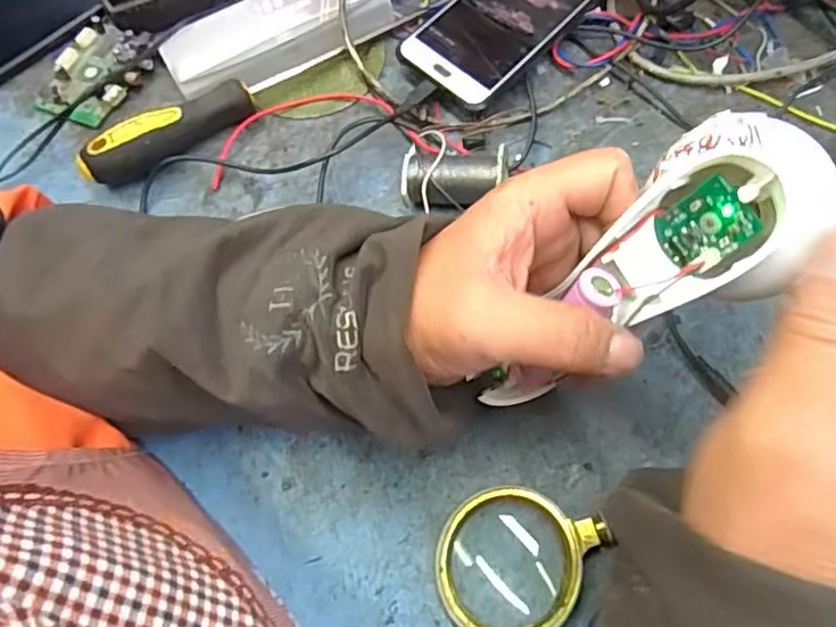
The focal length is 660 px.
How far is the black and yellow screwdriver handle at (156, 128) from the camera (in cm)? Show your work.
Endpoints: (87, 174), (244, 87)
Actual span: about 11.5 cm
Apparent span = sqrt((244 - 87)^2 + (174 - 87)^2) = 179 px
Depth = focal length * actual span / apparent span = 660 * 11.5 / 179 = 42.4 cm
